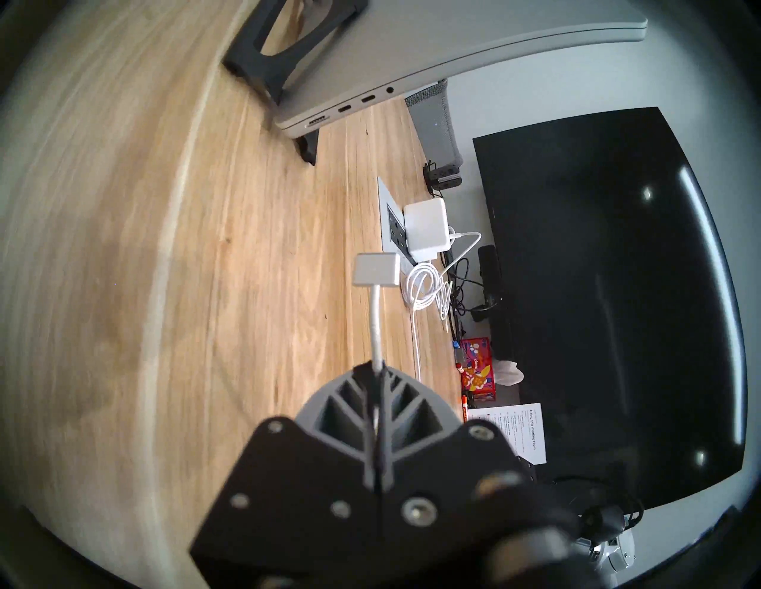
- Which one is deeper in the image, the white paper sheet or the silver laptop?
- The white paper sheet.
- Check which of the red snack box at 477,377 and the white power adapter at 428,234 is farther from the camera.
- The red snack box.
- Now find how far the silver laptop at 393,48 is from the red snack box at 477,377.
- Approximately 1.090 m.
